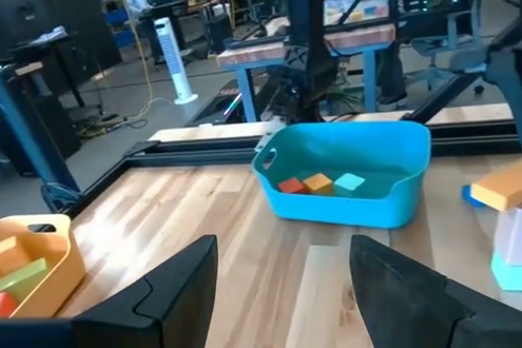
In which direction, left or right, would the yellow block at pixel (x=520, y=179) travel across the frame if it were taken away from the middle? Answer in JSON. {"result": "right"}
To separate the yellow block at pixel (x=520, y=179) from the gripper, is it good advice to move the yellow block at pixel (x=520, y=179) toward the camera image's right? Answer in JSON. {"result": "yes"}
